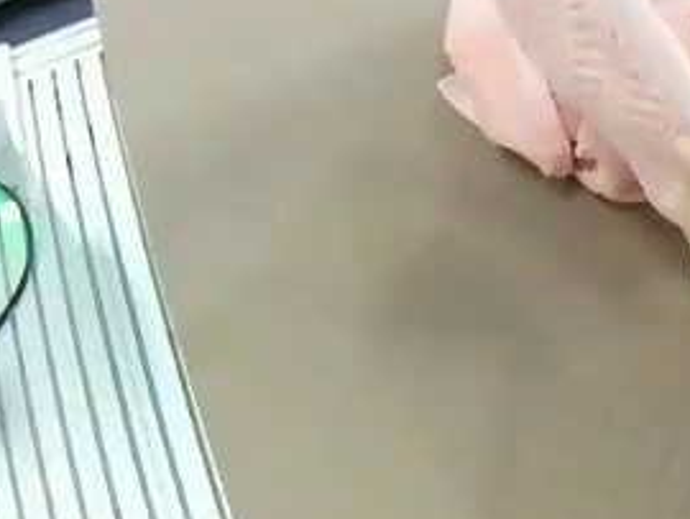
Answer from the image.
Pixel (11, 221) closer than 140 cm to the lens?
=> yes
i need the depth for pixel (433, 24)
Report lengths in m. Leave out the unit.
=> 0.814
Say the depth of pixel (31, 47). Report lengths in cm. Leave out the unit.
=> 107.1
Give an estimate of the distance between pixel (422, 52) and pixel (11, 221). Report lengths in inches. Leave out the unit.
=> 18.3
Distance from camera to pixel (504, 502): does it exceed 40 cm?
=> yes
